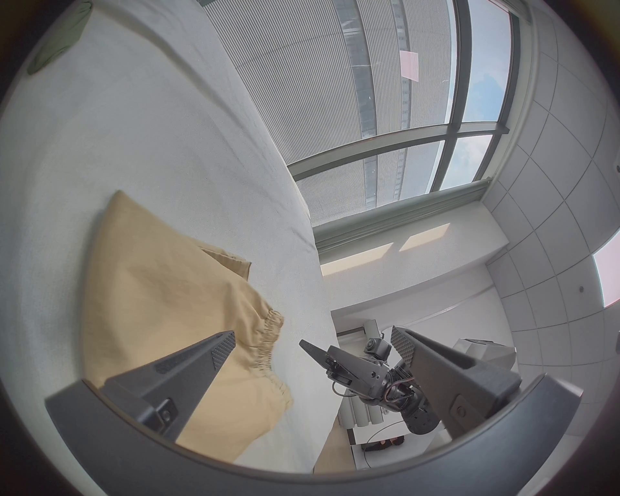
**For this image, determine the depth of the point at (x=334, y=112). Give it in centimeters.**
97.6

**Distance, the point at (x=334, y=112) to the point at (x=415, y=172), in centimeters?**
104.9

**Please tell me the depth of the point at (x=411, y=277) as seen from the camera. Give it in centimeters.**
175.7

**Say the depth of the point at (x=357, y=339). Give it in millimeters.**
2210

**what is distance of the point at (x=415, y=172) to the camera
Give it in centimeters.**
146.1

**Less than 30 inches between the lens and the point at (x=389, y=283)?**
no

